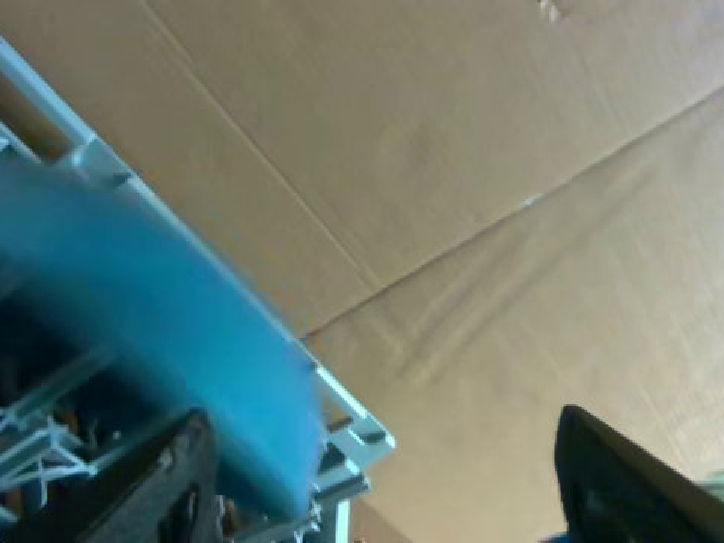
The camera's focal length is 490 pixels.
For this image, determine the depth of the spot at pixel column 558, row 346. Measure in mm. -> 414
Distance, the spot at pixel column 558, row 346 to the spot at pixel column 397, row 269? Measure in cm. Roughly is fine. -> 16
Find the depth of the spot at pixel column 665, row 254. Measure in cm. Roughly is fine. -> 37
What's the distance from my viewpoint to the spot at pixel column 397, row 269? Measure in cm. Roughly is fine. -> 37
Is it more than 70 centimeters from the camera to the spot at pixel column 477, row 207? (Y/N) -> N
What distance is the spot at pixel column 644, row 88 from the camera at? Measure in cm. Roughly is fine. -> 30
